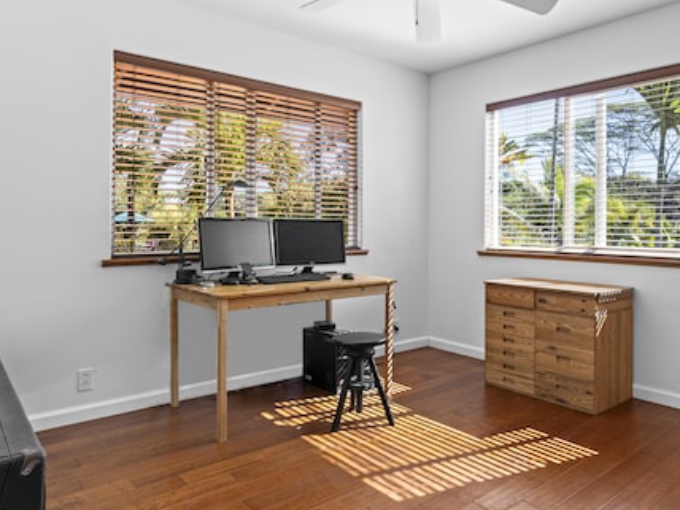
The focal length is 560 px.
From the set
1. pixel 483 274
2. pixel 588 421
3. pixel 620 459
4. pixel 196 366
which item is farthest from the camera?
pixel 483 274

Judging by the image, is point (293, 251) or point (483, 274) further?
point (483, 274)

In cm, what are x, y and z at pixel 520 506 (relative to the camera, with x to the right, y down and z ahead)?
(77, 106, 236)

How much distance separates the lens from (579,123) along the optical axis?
4074mm

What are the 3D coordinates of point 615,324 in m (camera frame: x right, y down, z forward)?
(1.80, 0.46, 3.52)

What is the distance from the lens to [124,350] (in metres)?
3.66

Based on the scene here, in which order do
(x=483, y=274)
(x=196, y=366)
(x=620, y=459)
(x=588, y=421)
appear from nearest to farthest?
1. (x=620, y=459)
2. (x=588, y=421)
3. (x=196, y=366)
4. (x=483, y=274)

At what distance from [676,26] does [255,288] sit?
3.16m

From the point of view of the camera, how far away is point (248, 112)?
13.6 ft

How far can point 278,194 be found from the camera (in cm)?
434

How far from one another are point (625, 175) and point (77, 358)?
12.3 feet

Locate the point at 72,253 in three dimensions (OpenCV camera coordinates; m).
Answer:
(-1.54, -0.02, 3.45)

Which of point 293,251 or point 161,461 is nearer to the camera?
point 161,461

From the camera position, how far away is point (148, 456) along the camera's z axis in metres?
2.99

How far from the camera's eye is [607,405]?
3.48 m

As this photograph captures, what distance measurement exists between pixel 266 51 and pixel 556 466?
3340 millimetres

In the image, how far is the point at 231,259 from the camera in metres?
3.73

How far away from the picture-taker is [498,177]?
4.77m

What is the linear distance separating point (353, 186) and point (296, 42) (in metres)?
1.26

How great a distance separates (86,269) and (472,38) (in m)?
3.14

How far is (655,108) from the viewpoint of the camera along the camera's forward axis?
11.8 ft

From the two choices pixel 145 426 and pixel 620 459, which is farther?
pixel 145 426

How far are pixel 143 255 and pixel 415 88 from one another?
9.44 feet
